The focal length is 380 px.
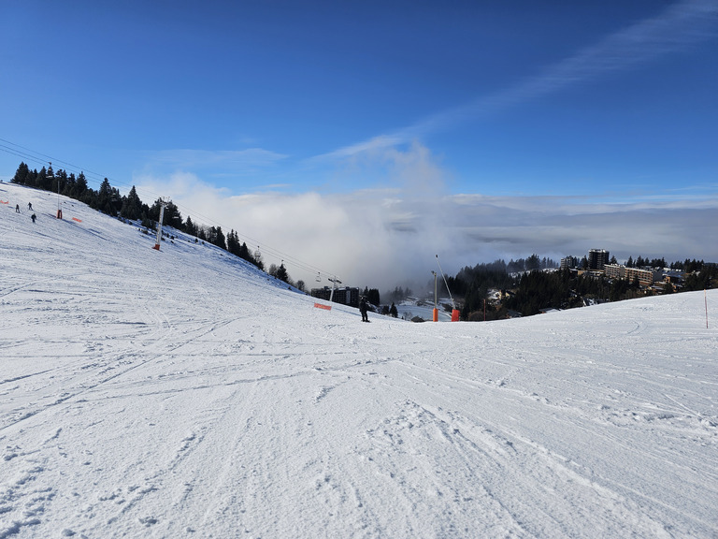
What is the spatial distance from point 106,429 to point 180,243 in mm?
56764

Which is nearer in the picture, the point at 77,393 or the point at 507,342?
the point at 77,393

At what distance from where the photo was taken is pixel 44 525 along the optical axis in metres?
2.69

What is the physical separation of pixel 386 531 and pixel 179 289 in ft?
65.5

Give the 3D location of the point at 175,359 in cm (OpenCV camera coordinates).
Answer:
(-368, 181, 760)

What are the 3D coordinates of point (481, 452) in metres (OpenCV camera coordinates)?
(1.28, 1.91, 3.96)

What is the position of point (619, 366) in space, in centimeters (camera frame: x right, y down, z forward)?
(550, 204, 802)

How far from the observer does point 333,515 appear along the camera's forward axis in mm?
2879

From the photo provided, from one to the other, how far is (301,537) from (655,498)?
9.78 ft

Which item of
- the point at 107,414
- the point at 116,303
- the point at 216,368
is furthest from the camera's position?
the point at 116,303

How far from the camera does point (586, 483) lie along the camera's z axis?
3.43m

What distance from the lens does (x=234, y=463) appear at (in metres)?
3.58

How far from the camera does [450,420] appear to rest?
4.82 meters

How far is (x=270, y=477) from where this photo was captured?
3367 millimetres

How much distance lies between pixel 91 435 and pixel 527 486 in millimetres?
4437

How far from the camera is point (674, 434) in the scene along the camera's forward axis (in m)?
4.59

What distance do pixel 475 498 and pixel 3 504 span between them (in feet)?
12.1

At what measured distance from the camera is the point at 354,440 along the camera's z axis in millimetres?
4180

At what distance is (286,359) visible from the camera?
8.10 meters

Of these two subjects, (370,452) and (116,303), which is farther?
(116,303)

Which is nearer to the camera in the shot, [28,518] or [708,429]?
[28,518]

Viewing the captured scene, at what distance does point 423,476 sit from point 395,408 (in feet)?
5.83

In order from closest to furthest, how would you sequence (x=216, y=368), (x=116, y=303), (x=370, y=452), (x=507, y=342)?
(x=370, y=452) → (x=216, y=368) → (x=507, y=342) → (x=116, y=303)
